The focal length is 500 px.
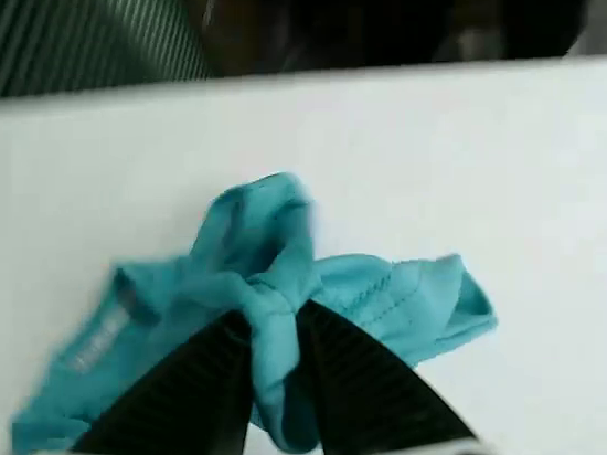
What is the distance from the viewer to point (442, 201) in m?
0.357

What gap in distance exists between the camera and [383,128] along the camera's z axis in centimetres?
39.0

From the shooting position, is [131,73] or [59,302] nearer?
[59,302]

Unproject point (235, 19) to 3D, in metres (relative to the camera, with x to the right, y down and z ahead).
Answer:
(-0.197, -0.603, 1.468)

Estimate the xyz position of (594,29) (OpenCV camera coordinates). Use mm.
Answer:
(728, -496, 1249)

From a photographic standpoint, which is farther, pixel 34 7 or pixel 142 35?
pixel 142 35

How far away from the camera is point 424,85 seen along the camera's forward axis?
0.399m

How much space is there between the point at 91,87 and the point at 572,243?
831 mm

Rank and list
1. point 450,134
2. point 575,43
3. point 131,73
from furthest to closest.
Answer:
point 575,43
point 131,73
point 450,134

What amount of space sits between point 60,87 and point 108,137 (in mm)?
465

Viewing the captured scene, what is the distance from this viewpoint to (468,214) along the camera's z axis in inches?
13.78

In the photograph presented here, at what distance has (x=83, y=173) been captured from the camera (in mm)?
429

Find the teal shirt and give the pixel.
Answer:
(402,293)

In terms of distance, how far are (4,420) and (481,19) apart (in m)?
1.344

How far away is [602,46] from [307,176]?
1.181 m

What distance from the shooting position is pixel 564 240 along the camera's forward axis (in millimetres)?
330

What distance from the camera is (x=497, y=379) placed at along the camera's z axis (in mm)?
305

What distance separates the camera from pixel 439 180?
364 millimetres
